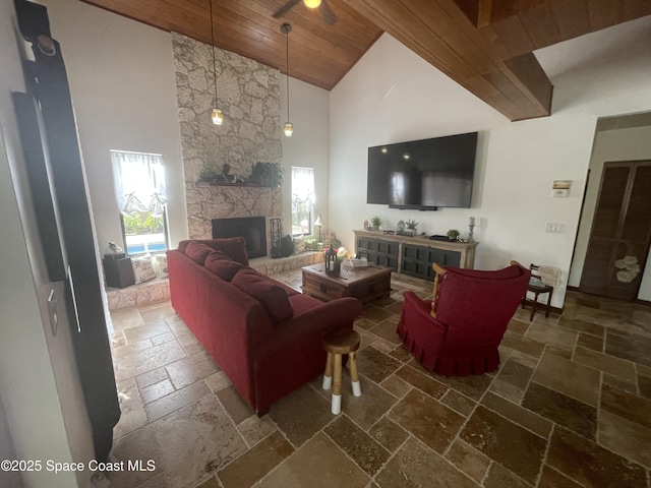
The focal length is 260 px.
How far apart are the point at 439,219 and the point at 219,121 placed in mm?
3800

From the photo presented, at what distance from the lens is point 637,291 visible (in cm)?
374

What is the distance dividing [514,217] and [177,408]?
456cm

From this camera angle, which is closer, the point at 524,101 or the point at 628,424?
the point at 628,424

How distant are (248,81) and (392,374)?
518cm

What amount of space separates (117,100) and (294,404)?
14.6 ft

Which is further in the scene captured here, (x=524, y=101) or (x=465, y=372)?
(x=524, y=101)

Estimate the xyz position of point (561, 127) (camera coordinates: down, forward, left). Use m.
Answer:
(-1.46, 3.24, -2.97)

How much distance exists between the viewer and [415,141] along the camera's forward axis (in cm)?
450

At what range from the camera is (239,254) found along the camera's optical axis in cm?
358

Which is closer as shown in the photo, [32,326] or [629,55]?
[32,326]

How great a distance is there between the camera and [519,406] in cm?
193

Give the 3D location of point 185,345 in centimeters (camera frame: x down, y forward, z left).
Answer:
(105, 268, 145)

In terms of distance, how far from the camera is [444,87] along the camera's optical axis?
423cm

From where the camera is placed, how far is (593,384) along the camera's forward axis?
7.11 feet

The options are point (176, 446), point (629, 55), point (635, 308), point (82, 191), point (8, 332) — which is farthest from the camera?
point (635, 308)

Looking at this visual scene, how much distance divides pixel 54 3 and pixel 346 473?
220 inches

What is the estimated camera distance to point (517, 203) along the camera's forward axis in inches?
146

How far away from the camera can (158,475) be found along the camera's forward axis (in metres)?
1.46

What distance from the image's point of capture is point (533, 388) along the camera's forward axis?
211 centimetres

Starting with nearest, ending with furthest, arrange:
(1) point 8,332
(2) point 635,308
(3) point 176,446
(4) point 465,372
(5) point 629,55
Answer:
(1) point 8,332, (3) point 176,446, (4) point 465,372, (5) point 629,55, (2) point 635,308

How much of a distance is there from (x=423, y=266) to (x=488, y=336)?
7.73 feet

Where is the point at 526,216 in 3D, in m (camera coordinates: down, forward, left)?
(-0.40, 3.65, -2.84)
